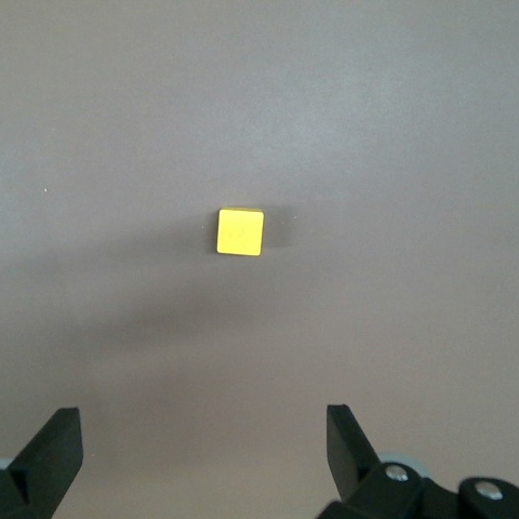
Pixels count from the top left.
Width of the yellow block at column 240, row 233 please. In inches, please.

2.0 in

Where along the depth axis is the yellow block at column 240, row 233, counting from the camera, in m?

0.487 m

